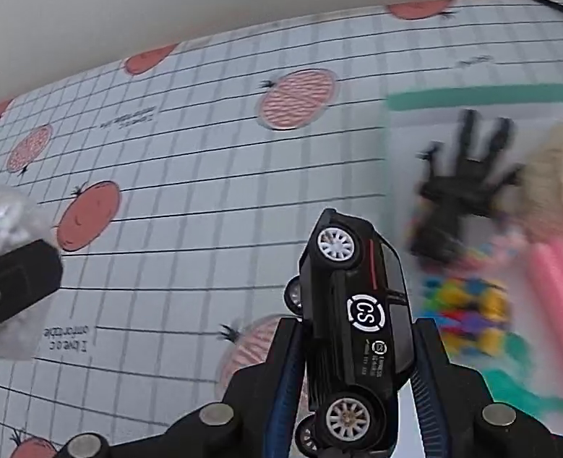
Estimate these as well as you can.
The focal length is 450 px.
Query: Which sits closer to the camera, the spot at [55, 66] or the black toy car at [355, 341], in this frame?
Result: the black toy car at [355, 341]
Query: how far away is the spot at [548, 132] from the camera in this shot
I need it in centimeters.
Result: 25.0 centimetres
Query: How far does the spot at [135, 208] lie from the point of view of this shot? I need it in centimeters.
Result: 33.8 centimetres
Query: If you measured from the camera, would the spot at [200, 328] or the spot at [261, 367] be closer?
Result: the spot at [261, 367]
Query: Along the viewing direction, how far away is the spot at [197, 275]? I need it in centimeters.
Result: 28.6 centimetres
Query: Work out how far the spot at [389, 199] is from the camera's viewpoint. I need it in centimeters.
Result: 26.7 centimetres
